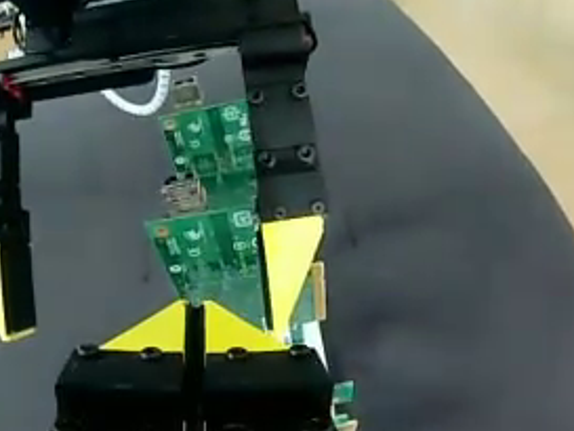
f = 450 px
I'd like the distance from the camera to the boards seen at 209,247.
19.1 centimetres
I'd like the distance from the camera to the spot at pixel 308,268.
13.4 centimetres
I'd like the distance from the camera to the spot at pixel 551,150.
140.0 centimetres
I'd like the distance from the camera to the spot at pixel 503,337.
26.3 centimetres
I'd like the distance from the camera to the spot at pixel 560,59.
176.9 centimetres
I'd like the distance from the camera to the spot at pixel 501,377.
24.4 centimetres
